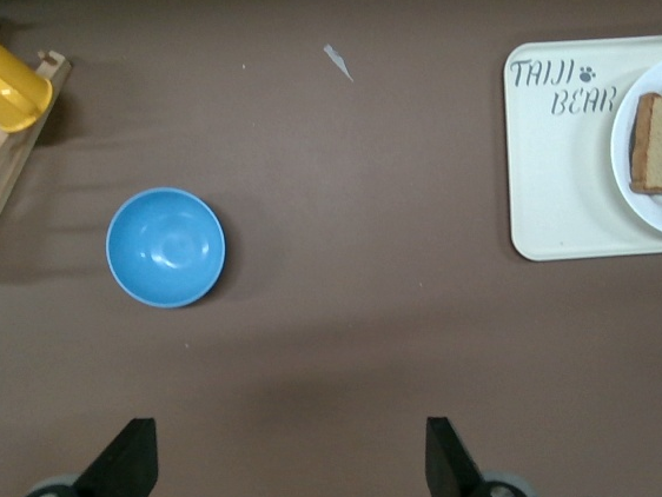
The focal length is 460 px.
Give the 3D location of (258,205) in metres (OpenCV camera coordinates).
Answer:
(-0.089, -0.052, 0.557)

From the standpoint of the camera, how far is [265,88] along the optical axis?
554 mm

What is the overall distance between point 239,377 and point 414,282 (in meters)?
0.246

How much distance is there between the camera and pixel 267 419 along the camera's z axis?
1.842ft

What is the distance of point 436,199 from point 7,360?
566mm

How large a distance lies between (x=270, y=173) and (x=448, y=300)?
26.9 centimetres

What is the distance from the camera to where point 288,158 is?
55.7 cm

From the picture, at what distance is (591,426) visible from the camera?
1.883ft

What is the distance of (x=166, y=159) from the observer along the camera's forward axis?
55.1 centimetres

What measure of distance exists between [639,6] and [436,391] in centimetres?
53.6

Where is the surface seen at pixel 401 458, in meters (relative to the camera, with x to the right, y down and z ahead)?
(0.088, 0.264, 0.568)

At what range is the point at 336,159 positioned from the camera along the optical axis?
55.9 cm

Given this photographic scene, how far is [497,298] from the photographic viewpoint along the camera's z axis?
569 mm

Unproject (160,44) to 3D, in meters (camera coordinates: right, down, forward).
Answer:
(-0.206, -0.247, 0.548)

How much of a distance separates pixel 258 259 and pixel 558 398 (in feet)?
1.359

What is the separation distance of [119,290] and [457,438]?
0.514 metres

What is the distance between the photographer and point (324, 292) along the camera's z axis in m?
0.562

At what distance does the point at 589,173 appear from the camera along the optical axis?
572 mm
